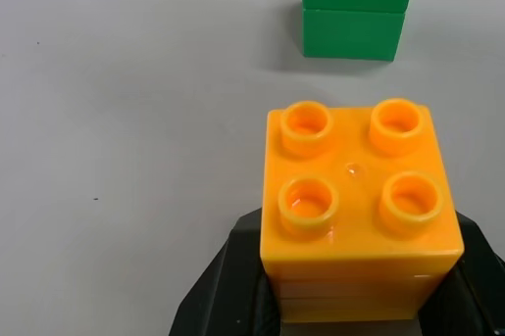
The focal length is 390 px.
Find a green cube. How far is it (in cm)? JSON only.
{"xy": [334, 34], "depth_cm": 12.4}
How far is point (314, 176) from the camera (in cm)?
6.7
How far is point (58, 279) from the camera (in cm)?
9.4
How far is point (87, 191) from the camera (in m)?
0.106
